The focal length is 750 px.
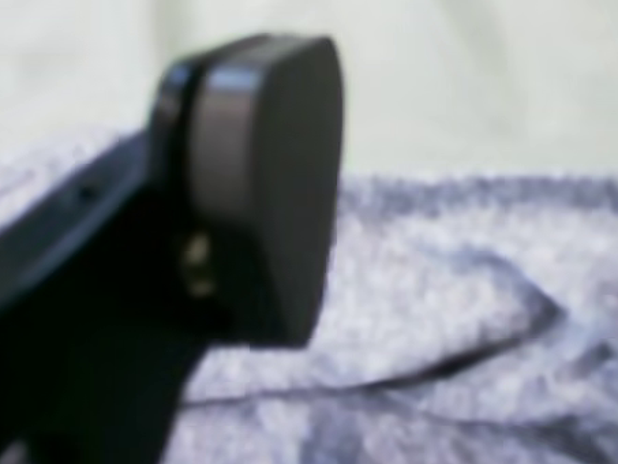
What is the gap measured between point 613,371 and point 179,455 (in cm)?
13.6

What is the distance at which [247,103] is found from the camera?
0.083 m

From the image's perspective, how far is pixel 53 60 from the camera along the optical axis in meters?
0.360

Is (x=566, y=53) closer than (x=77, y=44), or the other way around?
(x=566, y=53)

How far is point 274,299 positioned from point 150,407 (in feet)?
0.055

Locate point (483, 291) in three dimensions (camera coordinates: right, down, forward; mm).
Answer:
(41, 14, 176)

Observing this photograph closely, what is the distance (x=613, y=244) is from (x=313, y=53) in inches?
3.53

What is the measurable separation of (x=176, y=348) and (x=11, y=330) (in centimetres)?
2.4

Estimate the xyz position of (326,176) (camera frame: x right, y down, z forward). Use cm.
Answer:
(0.3, -0.8, 10.6)

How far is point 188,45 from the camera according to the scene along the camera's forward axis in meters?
0.313

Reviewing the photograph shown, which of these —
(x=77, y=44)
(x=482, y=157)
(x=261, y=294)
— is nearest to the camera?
(x=261, y=294)

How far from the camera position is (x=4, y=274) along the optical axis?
7.6 centimetres

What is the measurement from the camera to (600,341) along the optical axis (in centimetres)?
15.0

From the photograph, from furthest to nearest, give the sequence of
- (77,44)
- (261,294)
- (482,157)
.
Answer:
(77,44) > (482,157) > (261,294)

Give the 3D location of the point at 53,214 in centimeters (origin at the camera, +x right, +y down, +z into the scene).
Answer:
(-2.4, -0.2, 8.5)

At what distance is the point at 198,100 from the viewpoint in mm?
85

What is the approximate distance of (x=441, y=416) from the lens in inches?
7.34

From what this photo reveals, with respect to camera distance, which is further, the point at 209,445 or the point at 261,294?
the point at 209,445

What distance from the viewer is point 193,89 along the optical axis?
0.086 m

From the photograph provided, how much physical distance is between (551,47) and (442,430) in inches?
4.46

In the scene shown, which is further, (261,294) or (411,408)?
(411,408)

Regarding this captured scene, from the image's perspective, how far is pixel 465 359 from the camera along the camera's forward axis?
0.180 m
